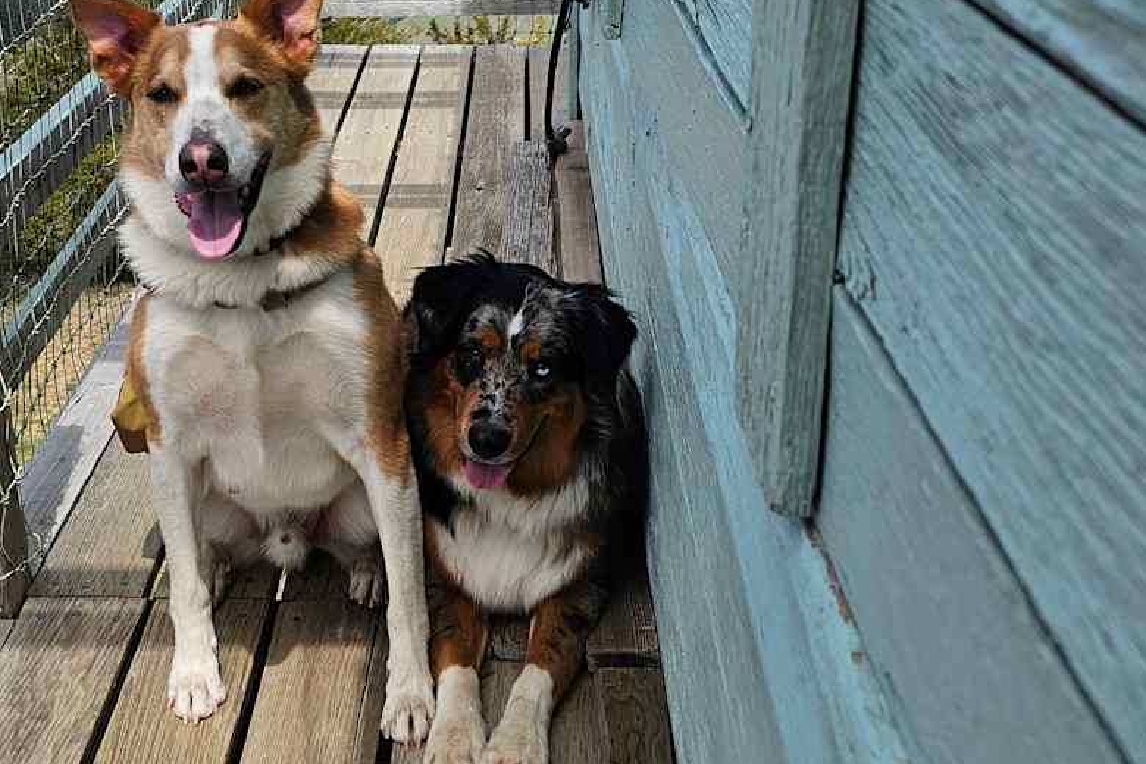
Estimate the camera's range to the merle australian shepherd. Around 184 centimetres.
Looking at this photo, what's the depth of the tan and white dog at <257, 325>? Around 176 centimetres.
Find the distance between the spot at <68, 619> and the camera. Around 193 centimetres.
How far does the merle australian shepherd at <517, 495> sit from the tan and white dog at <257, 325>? Around 32 centimetres.
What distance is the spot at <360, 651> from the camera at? Around 188 centimetres.
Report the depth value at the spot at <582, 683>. Around 179 centimetres.
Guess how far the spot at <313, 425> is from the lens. Around 181 centimetres.
